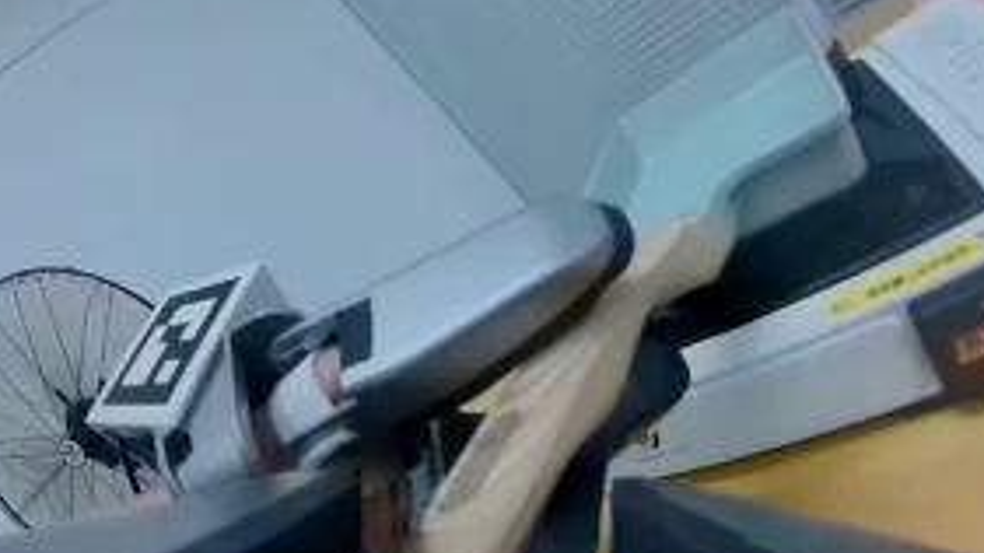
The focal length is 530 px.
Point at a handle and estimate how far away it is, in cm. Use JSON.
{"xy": [467, 547], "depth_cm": 9.5}
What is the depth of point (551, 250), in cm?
11.6
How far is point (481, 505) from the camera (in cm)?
10.0
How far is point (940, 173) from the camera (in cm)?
17.7
